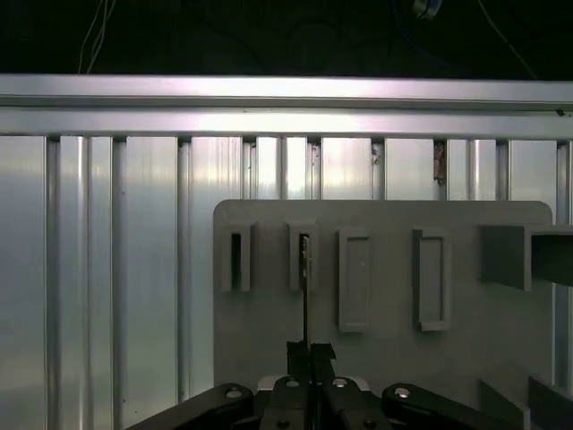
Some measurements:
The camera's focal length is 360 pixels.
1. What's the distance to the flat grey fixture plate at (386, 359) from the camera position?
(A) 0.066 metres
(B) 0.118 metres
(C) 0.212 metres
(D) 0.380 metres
(C)
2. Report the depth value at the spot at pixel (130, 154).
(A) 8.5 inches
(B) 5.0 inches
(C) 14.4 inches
(A)
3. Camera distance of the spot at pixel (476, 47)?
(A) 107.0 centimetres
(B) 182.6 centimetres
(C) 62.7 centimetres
(A)
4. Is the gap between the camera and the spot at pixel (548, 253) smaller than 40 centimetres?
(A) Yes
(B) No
(A)
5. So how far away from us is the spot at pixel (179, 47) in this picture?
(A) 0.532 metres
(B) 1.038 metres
(B)
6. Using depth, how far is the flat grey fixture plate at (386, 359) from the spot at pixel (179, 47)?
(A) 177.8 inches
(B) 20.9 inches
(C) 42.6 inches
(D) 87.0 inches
(C)
